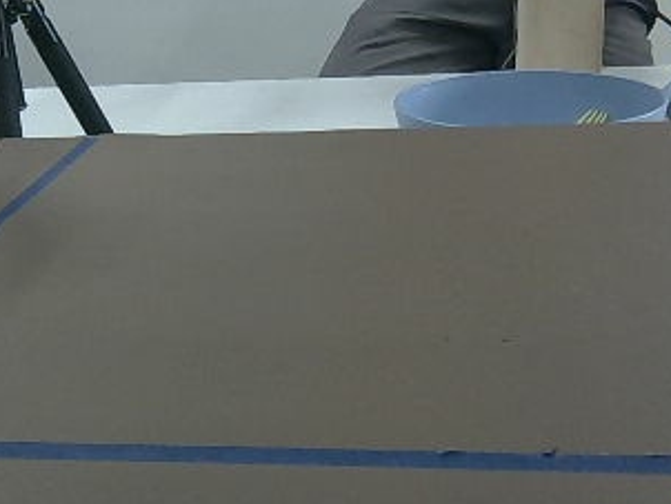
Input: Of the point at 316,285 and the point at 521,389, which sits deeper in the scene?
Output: point at 316,285
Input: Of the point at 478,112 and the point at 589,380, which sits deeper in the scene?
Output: point at 478,112
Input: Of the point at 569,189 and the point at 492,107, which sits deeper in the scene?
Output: point at 492,107
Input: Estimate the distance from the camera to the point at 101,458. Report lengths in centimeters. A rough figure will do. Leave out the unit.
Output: 33
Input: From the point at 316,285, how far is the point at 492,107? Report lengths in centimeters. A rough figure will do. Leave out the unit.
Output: 44
